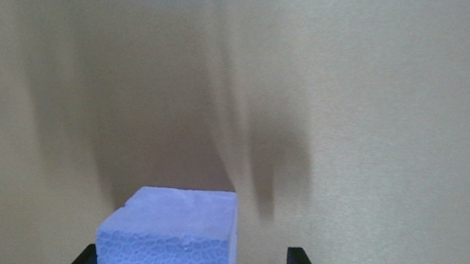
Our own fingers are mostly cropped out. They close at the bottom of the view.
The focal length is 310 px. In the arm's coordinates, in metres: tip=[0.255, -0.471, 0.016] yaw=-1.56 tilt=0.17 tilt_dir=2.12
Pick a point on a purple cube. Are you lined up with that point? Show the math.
Purple cube: pixel (170, 263)
Where the gripper would land: (196, 263)
Gap right in the picture ≈ -0.003 m
Gap up in the picture ≈ 0.021 m
Picture right, in the arm's axes = (cos(yaw), sin(yaw)) = (cos(-1.56), sin(-1.56)) = (0.011, -1.000)
Picture up, in the arm's axes = (-sin(yaw), cos(yaw)) = (1.000, 0.011)
Move = gap right · picture right + gap up · picture up = -0.003 · (0.011, -1.000) + 0.021 · (1.000, 0.011) = (0.021, 0.003) m
Target = tip + move = (0.255, -0.471) + (0.021, 0.003) = (0.276, -0.468) m
Distance to move = √(0.021² + 0.003²) = 0.021 m
Lined up (within 0.02 m)? 0.021 ≥ 0.02, so no
